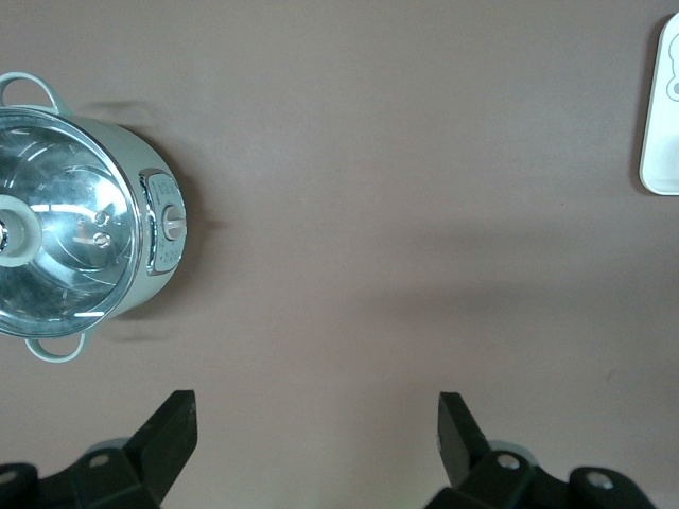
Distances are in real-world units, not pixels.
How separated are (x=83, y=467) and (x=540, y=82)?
0.590 m

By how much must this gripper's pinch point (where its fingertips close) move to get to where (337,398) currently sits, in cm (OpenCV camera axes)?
(0.3, 13.9, 43.1)

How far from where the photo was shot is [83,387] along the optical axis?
1.973 feet

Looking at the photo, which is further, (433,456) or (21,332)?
(433,456)

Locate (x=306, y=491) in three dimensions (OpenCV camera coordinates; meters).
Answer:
(-0.056, 0.354, 0.621)

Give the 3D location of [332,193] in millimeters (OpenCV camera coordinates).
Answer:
(-14, -87, 547)

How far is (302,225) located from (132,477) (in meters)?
0.467

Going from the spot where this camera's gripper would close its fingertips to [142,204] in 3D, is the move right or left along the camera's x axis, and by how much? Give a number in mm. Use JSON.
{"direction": "left", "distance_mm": 199}

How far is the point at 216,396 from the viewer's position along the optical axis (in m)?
0.599

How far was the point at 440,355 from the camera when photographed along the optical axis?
58.0 cm

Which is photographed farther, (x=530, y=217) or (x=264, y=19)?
(x=530, y=217)

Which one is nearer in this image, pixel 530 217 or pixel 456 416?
pixel 456 416

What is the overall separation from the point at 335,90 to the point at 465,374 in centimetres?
42.6

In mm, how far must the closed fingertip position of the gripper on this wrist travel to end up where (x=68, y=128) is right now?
410

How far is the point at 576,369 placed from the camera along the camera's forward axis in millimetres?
579

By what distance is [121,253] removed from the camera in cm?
50.4

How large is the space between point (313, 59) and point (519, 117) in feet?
0.895

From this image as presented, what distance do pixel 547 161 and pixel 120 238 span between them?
55.0cm

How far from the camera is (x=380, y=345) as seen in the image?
0.580 metres

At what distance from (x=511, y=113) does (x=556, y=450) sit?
0.484 metres

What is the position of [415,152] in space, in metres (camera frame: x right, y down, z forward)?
(0.094, -0.139, 0.535)

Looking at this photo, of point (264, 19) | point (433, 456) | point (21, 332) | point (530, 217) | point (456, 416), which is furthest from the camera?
point (433, 456)

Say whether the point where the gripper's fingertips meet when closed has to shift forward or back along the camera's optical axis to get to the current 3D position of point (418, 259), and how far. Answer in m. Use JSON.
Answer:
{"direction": "forward", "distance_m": 0.394}

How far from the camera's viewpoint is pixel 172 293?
57.4cm

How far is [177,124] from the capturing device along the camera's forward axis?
53.5 cm

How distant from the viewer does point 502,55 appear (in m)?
0.512

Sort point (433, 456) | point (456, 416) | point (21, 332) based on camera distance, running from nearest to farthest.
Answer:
point (456, 416) → point (21, 332) → point (433, 456)
